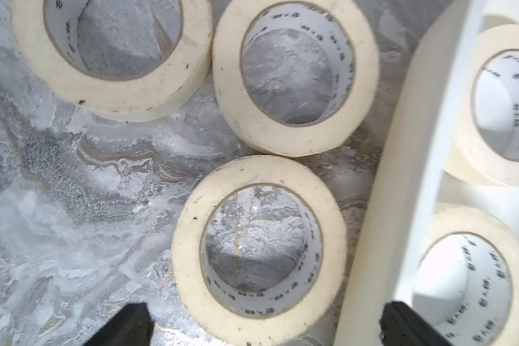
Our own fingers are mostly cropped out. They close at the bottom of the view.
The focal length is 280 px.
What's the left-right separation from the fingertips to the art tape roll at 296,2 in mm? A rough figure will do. right 21 millimeters
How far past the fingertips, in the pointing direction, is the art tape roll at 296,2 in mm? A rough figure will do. 155 millimeters
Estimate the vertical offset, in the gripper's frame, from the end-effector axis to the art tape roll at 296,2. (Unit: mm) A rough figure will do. up 90 millimeters
